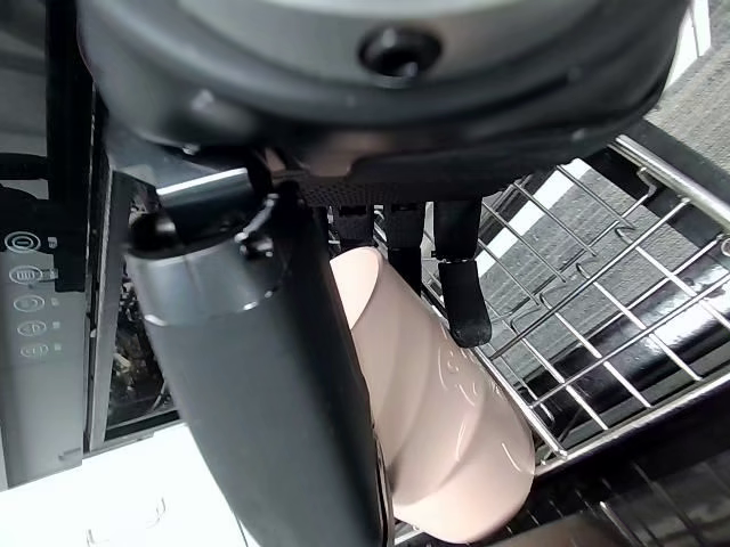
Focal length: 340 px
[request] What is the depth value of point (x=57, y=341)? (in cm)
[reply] 25.7
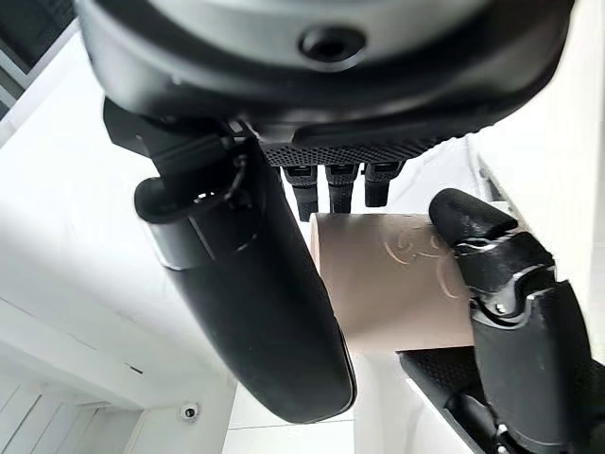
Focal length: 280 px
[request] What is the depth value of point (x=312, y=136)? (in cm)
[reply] 6.0
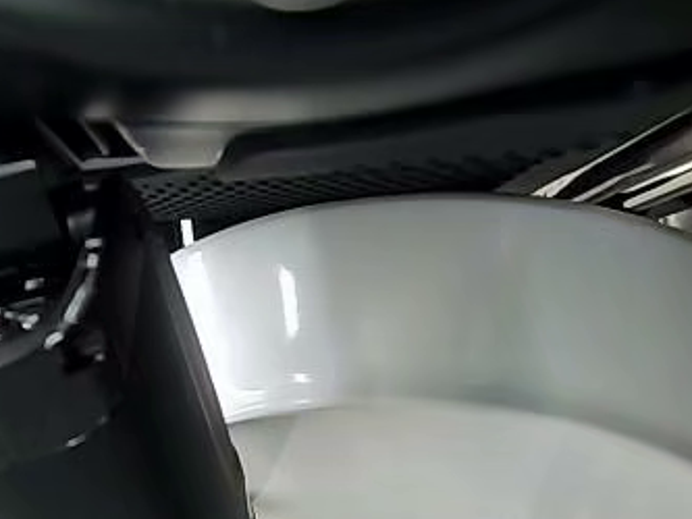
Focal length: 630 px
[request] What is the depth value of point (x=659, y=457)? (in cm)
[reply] 11.6
